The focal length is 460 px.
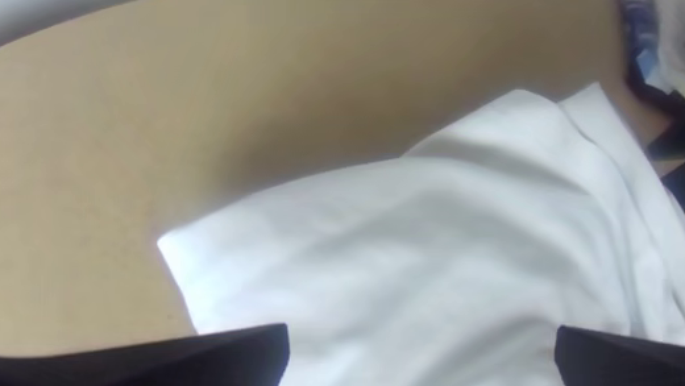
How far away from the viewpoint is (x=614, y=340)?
0.238 feet

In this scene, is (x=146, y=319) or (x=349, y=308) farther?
(x=146, y=319)

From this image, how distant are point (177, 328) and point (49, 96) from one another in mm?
189

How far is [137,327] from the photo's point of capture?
0.216 metres

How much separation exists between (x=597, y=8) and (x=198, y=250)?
0.529 m

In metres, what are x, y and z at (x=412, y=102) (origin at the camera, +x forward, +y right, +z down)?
(0.322, 0.050, -0.066)

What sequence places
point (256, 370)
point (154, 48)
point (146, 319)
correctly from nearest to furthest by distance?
point (256, 370), point (146, 319), point (154, 48)

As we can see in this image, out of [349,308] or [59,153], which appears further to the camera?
[59,153]

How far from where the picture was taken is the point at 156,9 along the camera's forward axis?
1.053ft

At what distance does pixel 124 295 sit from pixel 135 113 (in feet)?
0.388

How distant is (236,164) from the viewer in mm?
272

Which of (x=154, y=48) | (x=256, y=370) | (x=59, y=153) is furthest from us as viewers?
(x=154, y=48)

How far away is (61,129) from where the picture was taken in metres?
0.259

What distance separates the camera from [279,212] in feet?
0.664

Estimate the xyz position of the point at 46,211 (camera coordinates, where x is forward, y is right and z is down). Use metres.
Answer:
(0.233, -0.181, 0.008)

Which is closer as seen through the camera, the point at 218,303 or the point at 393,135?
the point at 218,303

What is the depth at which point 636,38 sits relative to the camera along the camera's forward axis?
1.339 feet

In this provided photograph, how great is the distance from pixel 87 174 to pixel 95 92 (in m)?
0.064

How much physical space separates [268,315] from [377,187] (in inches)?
2.95

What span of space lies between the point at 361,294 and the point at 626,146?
17.9 cm

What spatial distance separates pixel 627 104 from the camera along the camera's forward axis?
386 mm

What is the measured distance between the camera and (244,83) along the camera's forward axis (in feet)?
0.988

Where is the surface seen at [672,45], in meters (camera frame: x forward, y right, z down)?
(0.365, 0.334, -0.164)
